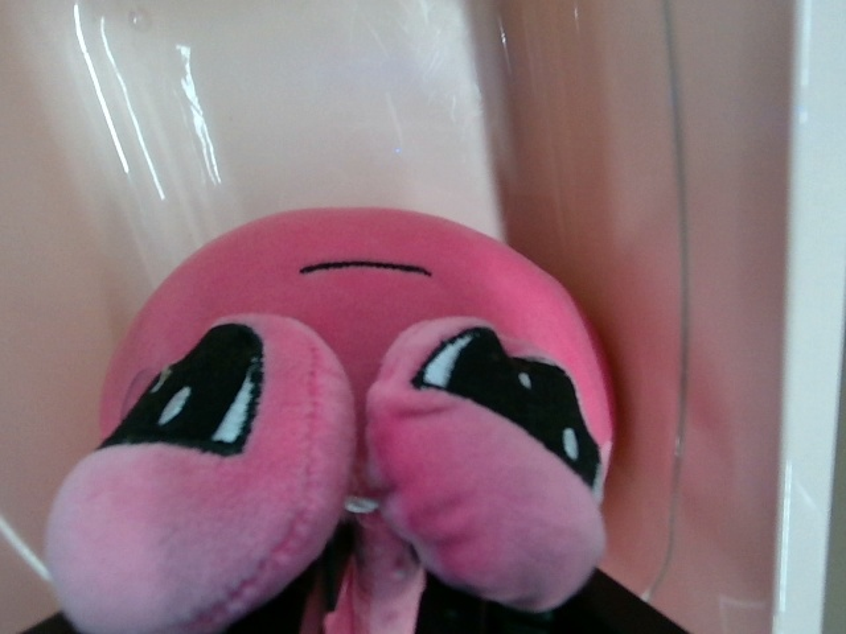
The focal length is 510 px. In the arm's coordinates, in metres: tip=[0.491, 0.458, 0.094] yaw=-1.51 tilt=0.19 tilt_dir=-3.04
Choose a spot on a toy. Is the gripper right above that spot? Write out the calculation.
Toy: pixel (374, 412)
Where the gripper would land: (392, 505)
Gap right in the image ≈ 0.001 m
Gap up in the image ≈ 0.063 m
Image right, in the arm's axes = (cos(yaw), sin(yaw)) = (cos(-1.51), sin(-1.51)) = (0.061, -0.998)
Image up, in the arm's axes = (-sin(yaw), cos(yaw)) = (0.998, 0.061)
Move = gap right * image right + gap up * image up = 0.001 * (0.061, -0.998) + 0.063 * (0.998, 0.061) = (0.063, 0.003) m
New position = tip + move = (0.491, 0.458) + (0.063, 0.003) = (0.554, 0.461) m
Length of the move = sqrt(0.063^2 + 0.003^2) = 0.063 m
Lined up (within 0.02 m)? 0.063 >= 0.02, so no
